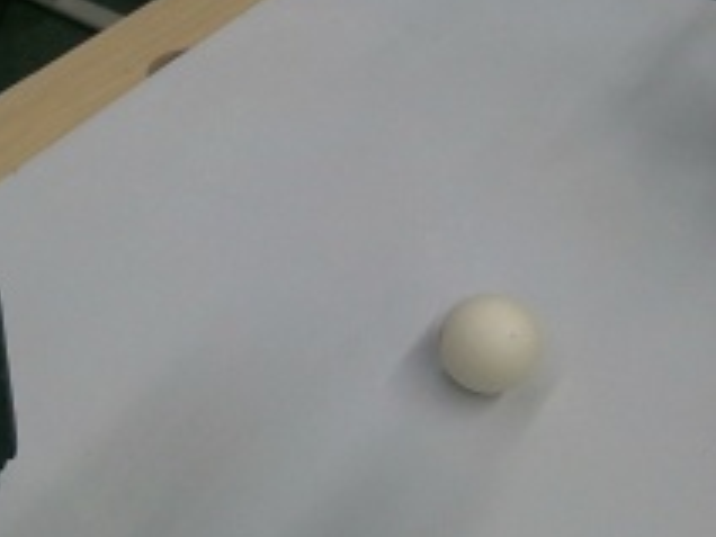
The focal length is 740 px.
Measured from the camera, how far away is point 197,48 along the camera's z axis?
49.2cm

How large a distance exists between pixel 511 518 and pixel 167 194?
24.1 centimetres

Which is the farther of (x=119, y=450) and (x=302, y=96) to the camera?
(x=302, y=96)

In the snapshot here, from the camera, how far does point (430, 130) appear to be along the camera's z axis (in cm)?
43.7

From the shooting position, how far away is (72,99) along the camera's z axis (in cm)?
48.6

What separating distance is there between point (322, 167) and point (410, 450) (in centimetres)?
17.8

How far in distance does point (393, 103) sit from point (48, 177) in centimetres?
20.9

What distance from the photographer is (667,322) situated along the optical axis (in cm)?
34.5

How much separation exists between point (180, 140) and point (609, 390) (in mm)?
270

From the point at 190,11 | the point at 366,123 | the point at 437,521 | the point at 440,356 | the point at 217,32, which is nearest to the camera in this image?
the point at 437,521

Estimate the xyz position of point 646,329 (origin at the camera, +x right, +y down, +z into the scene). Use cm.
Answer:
(13.0, 2.8, 34.2)

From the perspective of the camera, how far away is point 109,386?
12.43 inches

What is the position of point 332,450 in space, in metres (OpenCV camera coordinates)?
(-0.011, 0.074, 0.298)

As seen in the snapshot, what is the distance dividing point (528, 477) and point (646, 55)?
0.318 m

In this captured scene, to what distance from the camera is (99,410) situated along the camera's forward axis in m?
0.308

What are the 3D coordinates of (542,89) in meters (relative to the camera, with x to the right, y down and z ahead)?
(0.113, -0.111, 0.464)

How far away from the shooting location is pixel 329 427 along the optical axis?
12.01 inches

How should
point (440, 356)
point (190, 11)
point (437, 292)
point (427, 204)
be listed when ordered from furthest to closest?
point (190, 11), point (427, 204), point (437, 292), point (440, 356)

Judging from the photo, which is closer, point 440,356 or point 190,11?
point 440,356

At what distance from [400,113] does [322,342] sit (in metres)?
0.177

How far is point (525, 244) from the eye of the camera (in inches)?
14.81

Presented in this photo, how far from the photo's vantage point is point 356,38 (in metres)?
0.502

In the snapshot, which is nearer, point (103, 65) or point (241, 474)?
point (241, 474)
